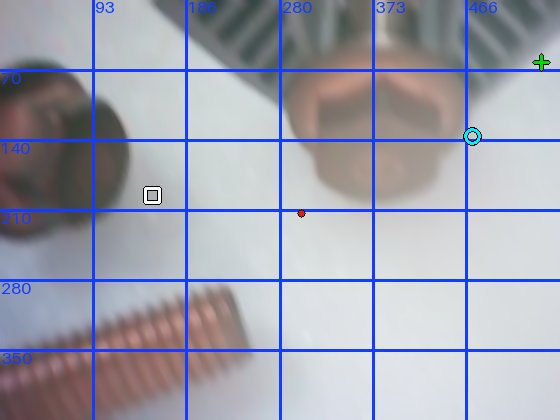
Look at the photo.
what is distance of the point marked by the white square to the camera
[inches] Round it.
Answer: 5 inches
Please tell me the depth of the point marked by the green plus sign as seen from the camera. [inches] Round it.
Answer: 5 inches
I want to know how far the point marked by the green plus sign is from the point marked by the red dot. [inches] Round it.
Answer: 3 inches
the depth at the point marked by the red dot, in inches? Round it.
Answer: 5 inches
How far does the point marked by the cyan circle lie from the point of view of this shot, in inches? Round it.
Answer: 5 inches
